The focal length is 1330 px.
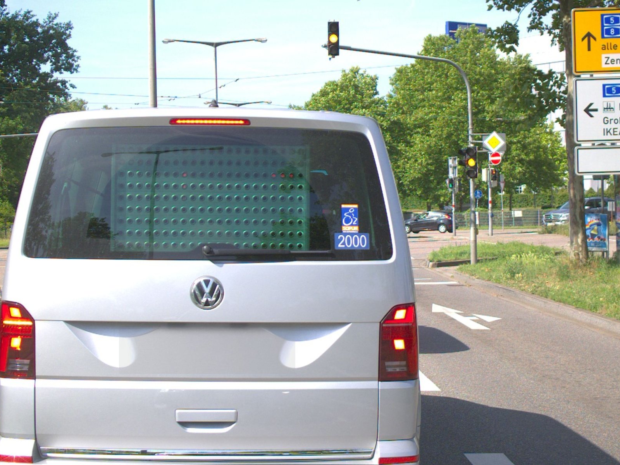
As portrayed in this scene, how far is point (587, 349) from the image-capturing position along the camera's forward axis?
15.0 metres

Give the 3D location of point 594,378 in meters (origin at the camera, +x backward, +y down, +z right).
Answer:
(-12.33, 1.34, 2.63)

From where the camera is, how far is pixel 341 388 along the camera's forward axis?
5.40 m

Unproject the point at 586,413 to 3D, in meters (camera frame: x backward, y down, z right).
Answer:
(-10.10, 1.36, 2.09)

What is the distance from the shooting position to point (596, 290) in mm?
21680

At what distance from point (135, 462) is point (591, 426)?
193 inches

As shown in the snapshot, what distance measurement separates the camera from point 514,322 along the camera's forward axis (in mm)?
18840

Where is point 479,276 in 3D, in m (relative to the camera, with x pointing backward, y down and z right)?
(-28.92, 0.95, 3.69)

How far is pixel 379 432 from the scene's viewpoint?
5432mm

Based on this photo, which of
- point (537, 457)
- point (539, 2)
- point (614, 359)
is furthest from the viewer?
point (539, 2)

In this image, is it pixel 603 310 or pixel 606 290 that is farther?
pixel 606 290

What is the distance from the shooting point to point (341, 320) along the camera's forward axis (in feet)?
17.7

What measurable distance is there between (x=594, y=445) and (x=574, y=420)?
3.54 ft

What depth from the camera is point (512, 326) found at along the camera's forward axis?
1800 centimetres

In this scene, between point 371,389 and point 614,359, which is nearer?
point 371,389

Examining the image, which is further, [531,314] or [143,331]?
[531,314]

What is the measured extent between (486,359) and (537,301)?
8.90 metres

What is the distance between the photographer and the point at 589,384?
11.9 meters

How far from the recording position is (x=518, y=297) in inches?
948

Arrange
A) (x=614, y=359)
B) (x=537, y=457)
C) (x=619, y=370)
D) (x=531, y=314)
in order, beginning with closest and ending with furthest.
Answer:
1. (x=537, y=457)
2. (x=619, y=370)
3. (x=614, y=359)
4. (x=531, y=314)

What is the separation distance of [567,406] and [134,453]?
231 inches

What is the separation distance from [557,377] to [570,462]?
415cm

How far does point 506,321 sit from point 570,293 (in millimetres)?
3446
